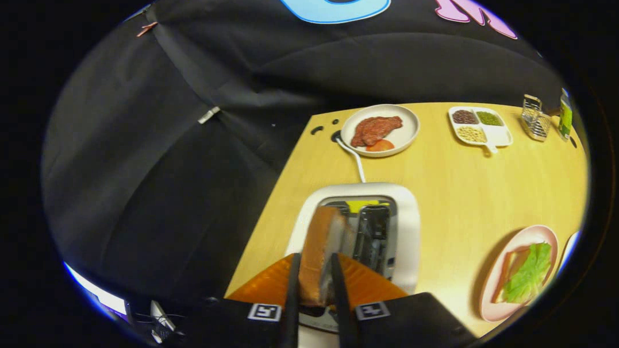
In the depth comparison of pixel (284, 298) and pixel (369, 73), the closer one is pixel (284, 298).
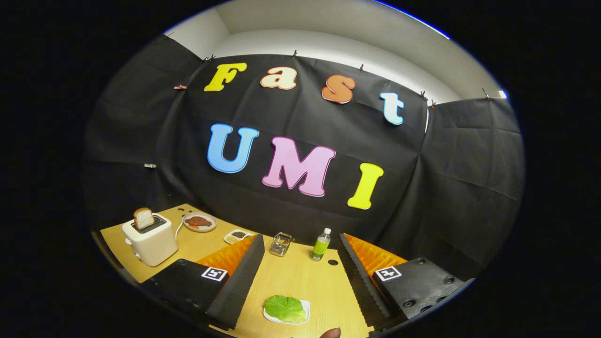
In the depth comparison of pixel (280, 282) and pixel (185, 115), the closer one is pixel (280, 282).
